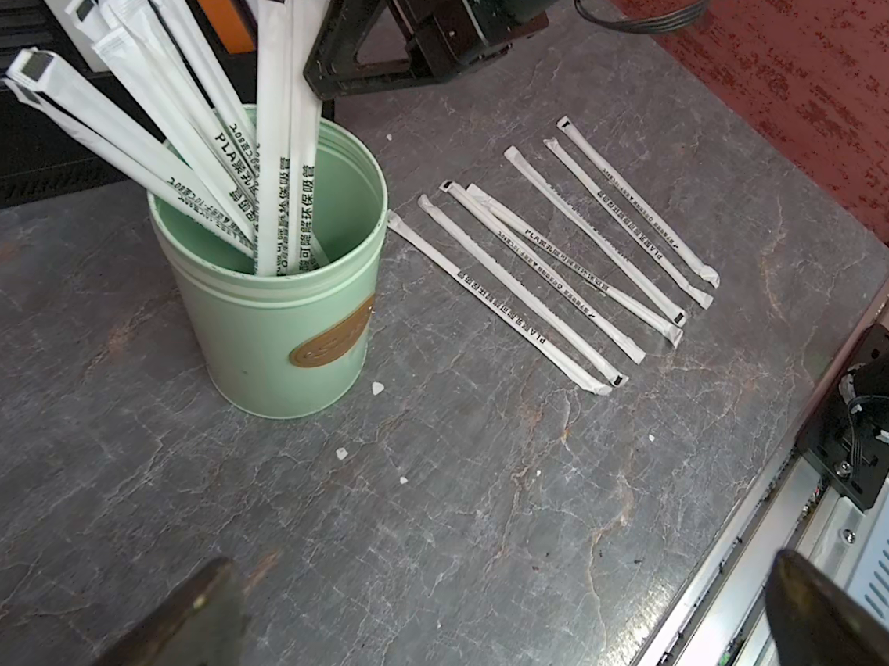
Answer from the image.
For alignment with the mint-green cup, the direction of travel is left.
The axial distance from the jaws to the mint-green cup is 6.2 inches.
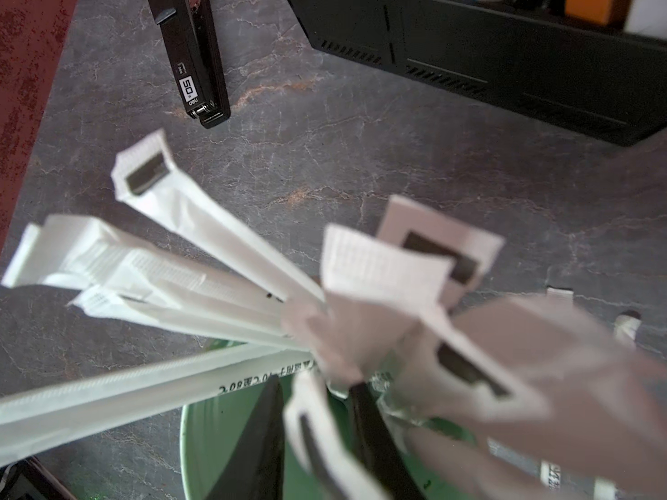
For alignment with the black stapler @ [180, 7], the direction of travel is left.
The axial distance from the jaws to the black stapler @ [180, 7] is 10.7 inches.
